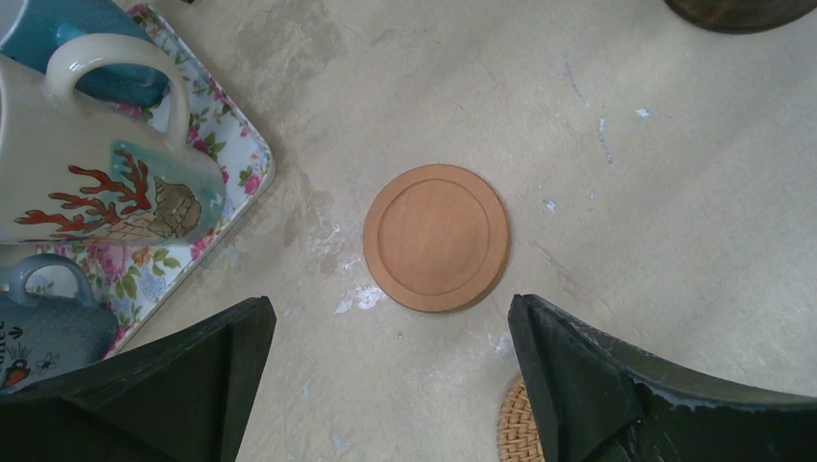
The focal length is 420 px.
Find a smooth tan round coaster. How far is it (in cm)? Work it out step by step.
Position in the image: (434, 230)
Edges: (436, 165), (436, 312)
Apparent span = 312 - 165 = 147 px
Real span ≈ 8.9 cm
Depth = focal length * real span / apparent span = 420 * 8.9 / 147 = 25.4 cm
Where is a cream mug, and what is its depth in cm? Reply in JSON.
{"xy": [106, 180], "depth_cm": 21.3}
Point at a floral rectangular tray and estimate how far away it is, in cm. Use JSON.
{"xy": [134, 273], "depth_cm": 32.0}
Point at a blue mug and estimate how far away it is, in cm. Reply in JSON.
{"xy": [40, 23], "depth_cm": 23.9}
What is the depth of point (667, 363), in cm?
8.6
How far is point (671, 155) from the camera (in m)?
0.22
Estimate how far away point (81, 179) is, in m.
0.20
